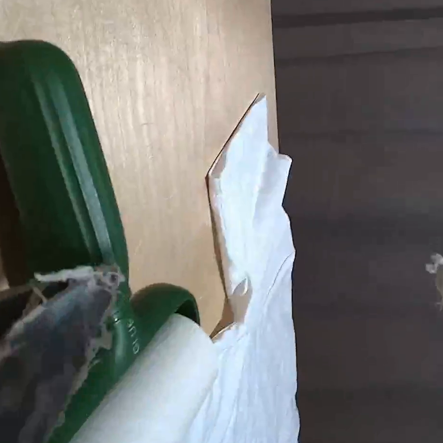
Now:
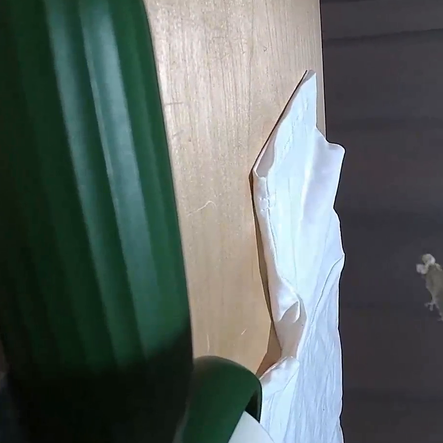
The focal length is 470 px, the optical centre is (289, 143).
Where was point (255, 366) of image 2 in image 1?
[210, 326]
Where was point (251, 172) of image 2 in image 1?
[207, 175]
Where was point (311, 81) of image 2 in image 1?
[262, 103]
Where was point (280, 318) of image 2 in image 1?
[232, 291]
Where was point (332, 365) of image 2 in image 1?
[285, 348]
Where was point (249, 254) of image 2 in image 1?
[205, 238]
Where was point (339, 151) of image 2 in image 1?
[286, 160]
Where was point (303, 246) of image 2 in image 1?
[254, 239]
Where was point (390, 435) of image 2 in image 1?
[355, 433]
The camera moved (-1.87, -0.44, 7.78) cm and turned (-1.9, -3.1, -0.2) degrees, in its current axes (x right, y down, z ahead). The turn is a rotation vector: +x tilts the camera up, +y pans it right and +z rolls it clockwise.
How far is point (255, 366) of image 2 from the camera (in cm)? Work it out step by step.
Same point in image 1: (210, 326)
Lens distortion: too large to triangulate
Depth: about 24.7 cm
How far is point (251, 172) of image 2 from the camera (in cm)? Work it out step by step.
Same point in image 1: (207, 175)
Lens distortion: small
Corrected for the turn = (207, 175) rotated by (1.9, 3.1, 0.2) degrees = (233, 159)
Shift in x = 233 - 251 = -18 px
Pixels from centre = 233 - 289 = -56 px
Depth = (focal length * move right - pixels from centre * move ahead) / shift = (470 * (-1.87) - (-56) * 7.78) / (-18) = (-878.9 - (-435.68)) / (-18) = -443.22 / (-18) = 24.6 cm
